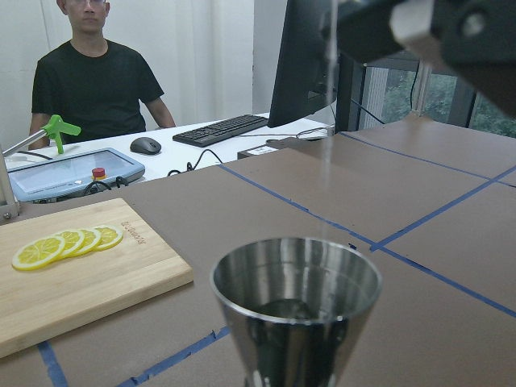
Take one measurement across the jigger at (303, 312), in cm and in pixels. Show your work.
True size ≈ 4.5 cm
Opposite edges: (222, 312), (372, 312)
Apparent size = 372 - 222 = 150 px
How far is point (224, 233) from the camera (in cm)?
54.0
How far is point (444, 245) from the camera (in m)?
0.523
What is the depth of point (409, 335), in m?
0.368
